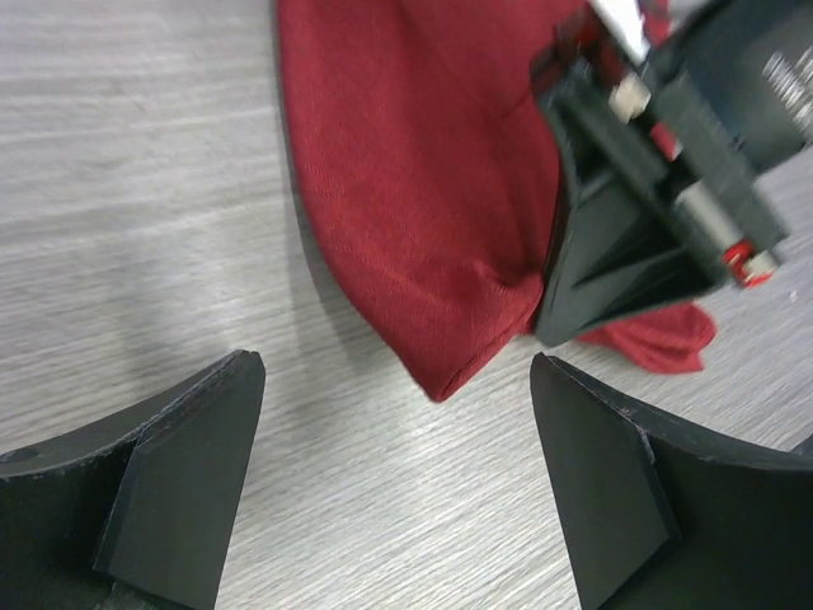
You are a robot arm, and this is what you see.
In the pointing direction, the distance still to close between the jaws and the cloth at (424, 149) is 12.1 cm.
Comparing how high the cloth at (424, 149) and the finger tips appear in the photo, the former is higher.
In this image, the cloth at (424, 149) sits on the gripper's right.
